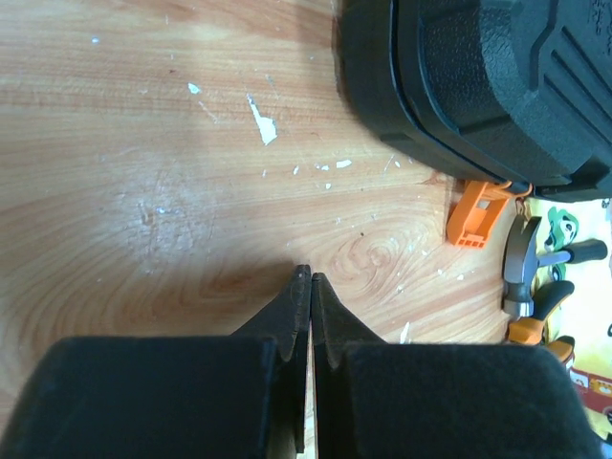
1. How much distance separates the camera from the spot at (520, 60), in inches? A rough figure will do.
approximately 5 in
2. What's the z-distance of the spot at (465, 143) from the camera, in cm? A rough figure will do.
approximately 15 cm
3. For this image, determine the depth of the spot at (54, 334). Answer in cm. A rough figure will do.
approximately 10 cm
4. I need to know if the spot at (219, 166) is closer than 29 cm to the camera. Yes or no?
yes
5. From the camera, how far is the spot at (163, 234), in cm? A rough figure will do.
approximately 12 cm
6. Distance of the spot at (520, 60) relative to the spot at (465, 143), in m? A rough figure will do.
approximately 0.04 m
